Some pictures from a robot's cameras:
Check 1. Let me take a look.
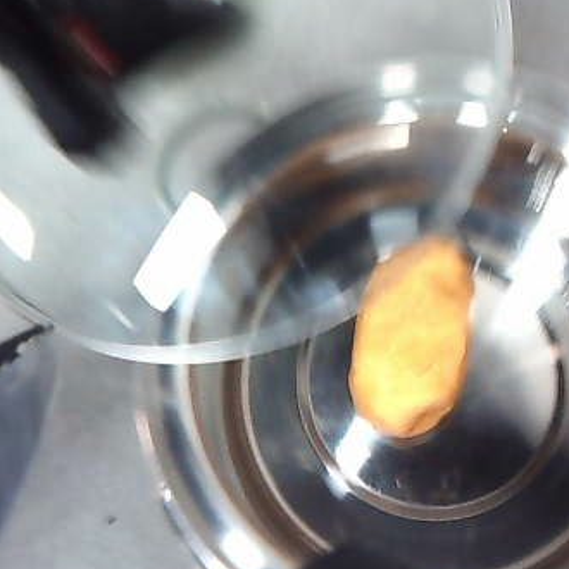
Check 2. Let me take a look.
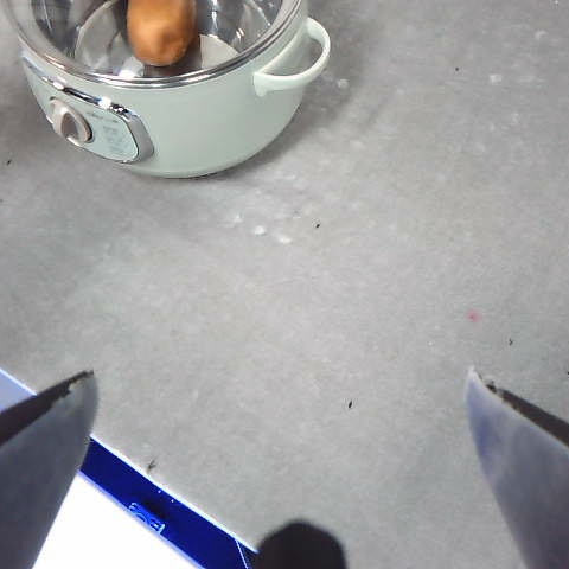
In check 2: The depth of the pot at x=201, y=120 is 0.422 m.
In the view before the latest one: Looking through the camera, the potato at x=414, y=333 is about 0.330 m away.
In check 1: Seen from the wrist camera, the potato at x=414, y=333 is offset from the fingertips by 0.031 m right.
